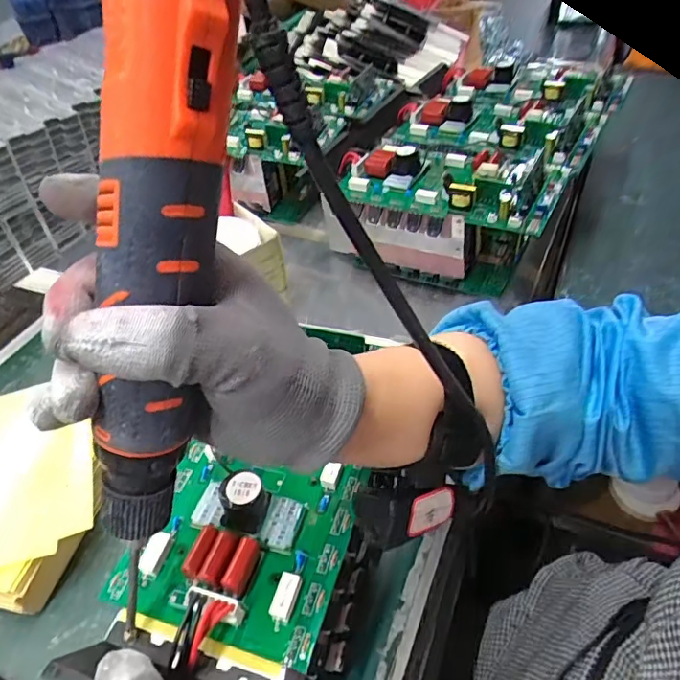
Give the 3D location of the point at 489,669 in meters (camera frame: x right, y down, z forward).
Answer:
(0.143, 0.314, 0.511)

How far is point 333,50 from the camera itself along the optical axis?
40.03 inches

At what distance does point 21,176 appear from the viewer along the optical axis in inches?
24.83

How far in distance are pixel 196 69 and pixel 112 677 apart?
25.7 centimetres

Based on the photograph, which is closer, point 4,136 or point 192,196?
point 192,196

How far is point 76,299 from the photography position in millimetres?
204

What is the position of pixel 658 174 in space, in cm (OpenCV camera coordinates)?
(45.8, -23.8, 77.3)

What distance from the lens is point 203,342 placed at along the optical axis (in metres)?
0.181

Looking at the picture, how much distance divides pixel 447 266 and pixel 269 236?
21.0cm

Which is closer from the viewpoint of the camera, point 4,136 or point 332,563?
point 332,563

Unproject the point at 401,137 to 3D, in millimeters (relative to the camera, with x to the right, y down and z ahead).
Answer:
(79, -260, 691)

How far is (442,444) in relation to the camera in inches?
11.31

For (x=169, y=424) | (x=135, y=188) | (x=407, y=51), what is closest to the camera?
(x=135, y=188)

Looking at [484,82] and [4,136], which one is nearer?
[4,136]

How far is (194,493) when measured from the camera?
1.095ft

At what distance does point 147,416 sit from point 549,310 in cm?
25.7

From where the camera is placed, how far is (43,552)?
0.374 metres

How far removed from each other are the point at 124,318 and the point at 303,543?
0.192 m

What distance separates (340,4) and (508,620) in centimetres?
131.2

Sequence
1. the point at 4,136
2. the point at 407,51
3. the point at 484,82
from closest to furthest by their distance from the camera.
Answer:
the point at 4,136 → the point at 484,82 → the point at 407,51

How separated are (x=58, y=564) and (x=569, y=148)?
2.100 ft

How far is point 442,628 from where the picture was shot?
38.9 centimetres

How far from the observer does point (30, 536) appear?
38.1cm
